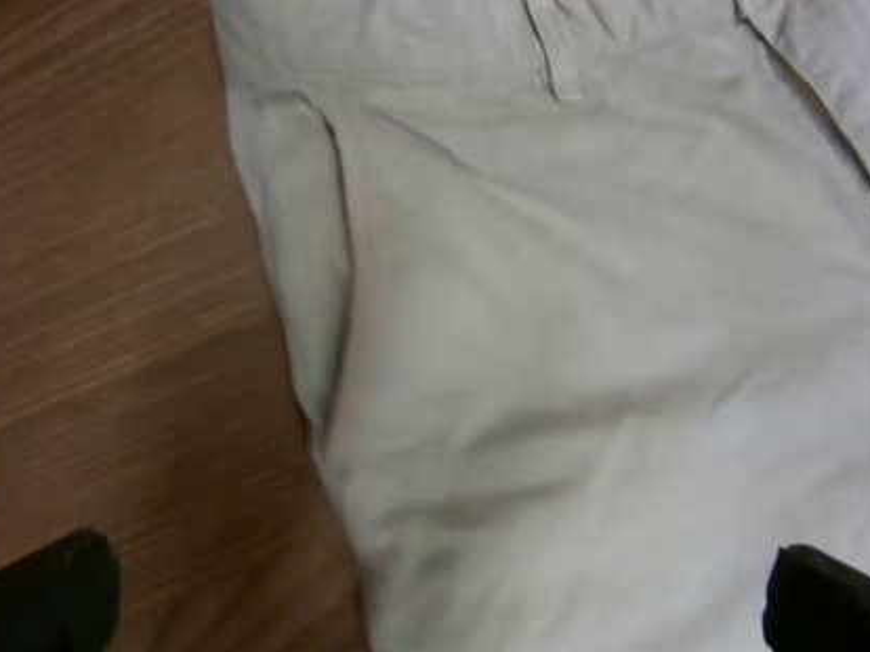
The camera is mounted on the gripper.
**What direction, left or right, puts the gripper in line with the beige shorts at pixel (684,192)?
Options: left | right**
right

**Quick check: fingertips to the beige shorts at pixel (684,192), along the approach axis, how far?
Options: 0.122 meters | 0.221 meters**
0.221 meters

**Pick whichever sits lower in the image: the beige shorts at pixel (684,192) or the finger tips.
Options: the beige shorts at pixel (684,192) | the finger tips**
the finger tips

